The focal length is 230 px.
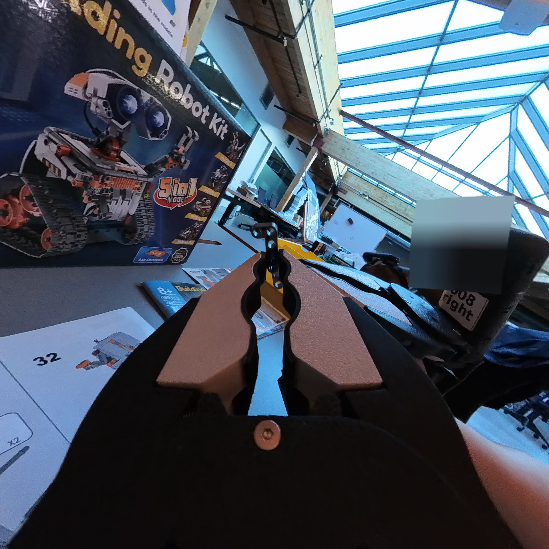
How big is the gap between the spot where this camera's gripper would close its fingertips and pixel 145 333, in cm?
15.2

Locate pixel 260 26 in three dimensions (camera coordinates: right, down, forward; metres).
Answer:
(-0.253, -4.360, 4.044)

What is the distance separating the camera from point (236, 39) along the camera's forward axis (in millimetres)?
4124

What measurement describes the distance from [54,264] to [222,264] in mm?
293

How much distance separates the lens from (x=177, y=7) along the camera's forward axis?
308mm

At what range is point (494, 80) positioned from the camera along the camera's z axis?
4210 millimetres

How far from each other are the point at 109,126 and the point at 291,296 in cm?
21.1

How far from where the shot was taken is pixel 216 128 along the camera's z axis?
0.888ft

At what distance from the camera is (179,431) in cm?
5.1

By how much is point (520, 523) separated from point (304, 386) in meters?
0.31

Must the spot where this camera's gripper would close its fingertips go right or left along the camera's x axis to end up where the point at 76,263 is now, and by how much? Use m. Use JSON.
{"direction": "left", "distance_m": 0.204}

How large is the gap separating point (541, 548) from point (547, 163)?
7.47 metres

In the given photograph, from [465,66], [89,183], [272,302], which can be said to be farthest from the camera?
[465,66]

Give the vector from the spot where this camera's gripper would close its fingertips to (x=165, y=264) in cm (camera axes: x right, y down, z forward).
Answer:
(-16.4, -0.1, 19.4)

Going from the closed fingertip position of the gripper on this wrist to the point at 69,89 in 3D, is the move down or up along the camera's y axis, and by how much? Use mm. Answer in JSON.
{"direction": "up", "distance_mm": 112}

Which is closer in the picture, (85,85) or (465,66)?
(85,85)

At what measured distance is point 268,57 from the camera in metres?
4.68

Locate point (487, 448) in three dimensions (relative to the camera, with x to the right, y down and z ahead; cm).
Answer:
(22.6, 18.4, 24.4)

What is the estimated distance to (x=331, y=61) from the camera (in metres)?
4.57

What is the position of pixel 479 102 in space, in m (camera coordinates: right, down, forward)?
(4.251, -3.559, 4.766)

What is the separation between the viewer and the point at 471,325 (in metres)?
0.18

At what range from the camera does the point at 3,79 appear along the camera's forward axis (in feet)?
0.44

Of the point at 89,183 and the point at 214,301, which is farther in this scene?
the point at 89,183

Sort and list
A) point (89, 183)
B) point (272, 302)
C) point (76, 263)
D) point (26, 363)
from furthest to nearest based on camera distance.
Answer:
point (272, 302), point (76, 263), point (89, 183), point (26, 363)

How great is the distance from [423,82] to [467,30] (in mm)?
1189

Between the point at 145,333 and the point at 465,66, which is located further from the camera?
the point at 465,66

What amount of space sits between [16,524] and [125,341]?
11.5cm
